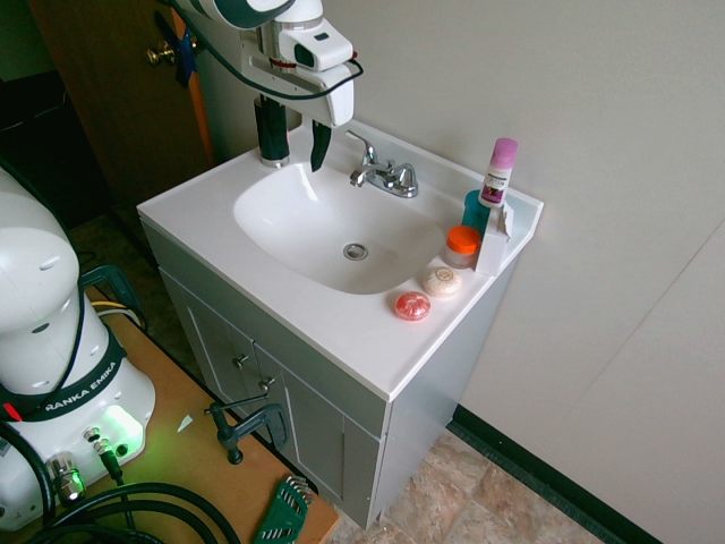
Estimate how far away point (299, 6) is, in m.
0.529
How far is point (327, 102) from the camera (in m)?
0.583
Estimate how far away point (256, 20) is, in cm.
47.9
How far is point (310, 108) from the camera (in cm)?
61.0
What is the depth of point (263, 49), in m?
0.574
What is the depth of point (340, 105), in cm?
58.1
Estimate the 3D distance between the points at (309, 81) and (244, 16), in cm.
13.4
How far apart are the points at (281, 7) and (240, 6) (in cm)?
4.9
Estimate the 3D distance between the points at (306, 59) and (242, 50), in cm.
14.8
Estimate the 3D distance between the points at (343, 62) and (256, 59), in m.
0.149
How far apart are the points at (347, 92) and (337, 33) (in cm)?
7.2
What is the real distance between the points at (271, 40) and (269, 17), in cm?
7.0
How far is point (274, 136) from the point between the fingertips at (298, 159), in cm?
5.1
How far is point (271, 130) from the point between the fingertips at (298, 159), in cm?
6.0
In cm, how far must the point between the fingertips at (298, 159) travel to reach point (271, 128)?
6.2
